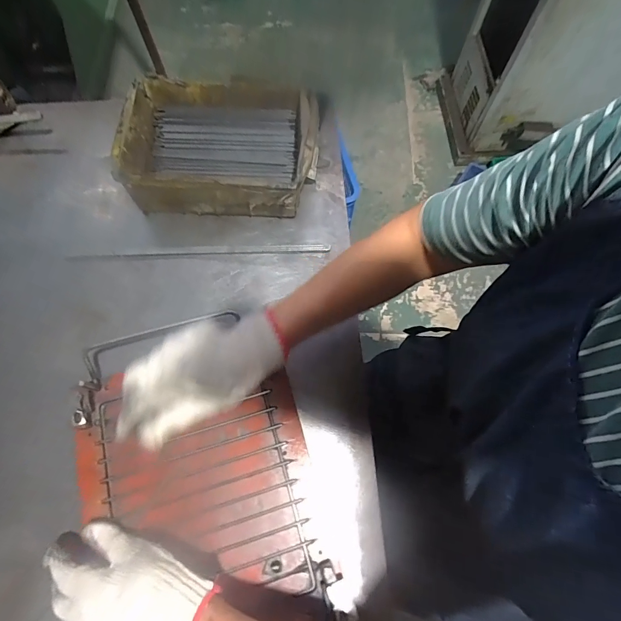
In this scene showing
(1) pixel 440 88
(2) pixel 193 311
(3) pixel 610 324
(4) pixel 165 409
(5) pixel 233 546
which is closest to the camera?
(3) pixel 610 324

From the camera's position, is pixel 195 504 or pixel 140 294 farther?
pixel 140 294

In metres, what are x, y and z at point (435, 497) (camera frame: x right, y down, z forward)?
(0.164, 0.245, 0.484)

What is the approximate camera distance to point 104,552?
33.8 centimetres

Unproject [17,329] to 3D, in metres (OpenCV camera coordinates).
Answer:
(-0.367, 0.024, 0.461)

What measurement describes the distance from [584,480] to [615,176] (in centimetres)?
17.6

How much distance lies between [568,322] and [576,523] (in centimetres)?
11.8

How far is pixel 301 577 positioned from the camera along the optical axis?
371 mm

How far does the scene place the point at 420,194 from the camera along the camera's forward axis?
54.17 inches

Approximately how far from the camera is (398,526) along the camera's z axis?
483 millimetres

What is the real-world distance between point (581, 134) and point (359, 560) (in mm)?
427

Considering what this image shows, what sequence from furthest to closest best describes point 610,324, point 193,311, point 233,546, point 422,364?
point 422,364 → point 193,311 → point 233,546 → point 610,324

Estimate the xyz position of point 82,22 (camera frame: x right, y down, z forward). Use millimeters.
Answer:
(-917, -1161, 1482)

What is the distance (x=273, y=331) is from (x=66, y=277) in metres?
0.322

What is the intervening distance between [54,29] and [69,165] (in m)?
1.362

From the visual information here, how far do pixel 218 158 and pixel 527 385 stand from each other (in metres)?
0.486

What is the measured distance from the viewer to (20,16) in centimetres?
137.4

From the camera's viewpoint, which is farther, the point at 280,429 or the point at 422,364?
the point at 422,364

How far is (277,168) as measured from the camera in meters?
0.539

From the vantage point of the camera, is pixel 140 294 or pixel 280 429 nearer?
pixel 280 429

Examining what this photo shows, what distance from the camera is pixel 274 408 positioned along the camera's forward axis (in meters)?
0.430

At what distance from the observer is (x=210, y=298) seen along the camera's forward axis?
1.583 feet

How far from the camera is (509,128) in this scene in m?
1.235
